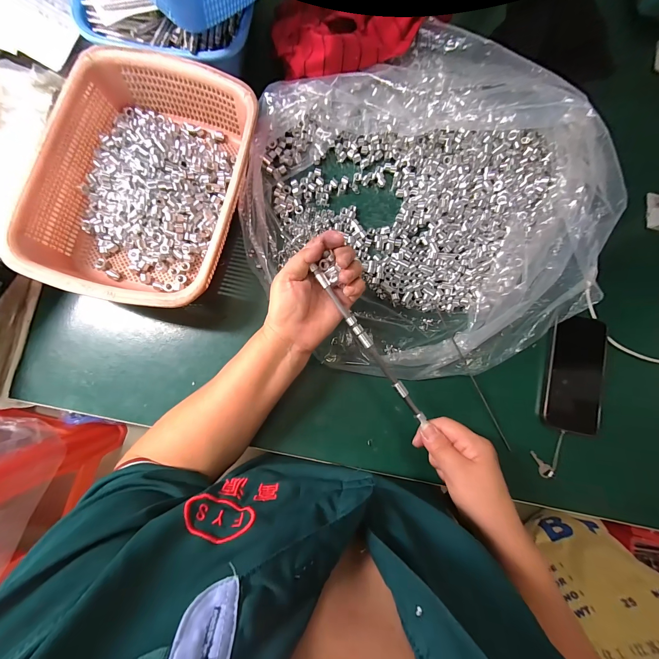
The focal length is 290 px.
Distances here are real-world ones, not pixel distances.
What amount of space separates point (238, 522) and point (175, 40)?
529mm

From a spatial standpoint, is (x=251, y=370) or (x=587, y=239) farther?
(x=587, y=239)

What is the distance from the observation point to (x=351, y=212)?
412mm

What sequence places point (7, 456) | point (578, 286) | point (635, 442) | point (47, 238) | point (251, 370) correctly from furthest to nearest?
point (7, 456) > point (635, 442) > point (578, 286) > point (47, 238) > point (251, 370)

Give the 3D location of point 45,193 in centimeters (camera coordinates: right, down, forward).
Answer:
(-31.9, -15.2, 32.8)

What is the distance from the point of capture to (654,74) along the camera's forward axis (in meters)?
0.495

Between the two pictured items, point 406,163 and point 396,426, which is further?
point 406,163

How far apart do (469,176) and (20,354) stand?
629 mm

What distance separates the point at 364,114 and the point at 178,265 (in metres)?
0.332

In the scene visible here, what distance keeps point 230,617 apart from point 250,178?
16.54 inches

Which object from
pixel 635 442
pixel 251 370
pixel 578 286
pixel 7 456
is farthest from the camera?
pixel 7 456

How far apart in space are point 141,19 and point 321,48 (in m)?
0.217

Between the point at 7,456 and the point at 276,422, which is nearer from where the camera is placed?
the point at 276,422

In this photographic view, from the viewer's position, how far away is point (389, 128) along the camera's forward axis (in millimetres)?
417

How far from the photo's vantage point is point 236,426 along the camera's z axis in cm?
31.0

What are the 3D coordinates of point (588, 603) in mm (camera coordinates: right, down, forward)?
(672, 712, 760)

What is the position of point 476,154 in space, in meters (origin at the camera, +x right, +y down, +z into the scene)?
(0.208, -0.248, 0.414)

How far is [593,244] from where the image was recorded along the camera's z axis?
14.01 inches

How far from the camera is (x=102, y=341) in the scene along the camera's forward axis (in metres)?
0.366

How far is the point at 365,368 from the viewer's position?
0.390m

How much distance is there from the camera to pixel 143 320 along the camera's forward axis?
0.376 meters

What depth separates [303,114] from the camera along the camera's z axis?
405mm

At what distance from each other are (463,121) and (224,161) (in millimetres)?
338
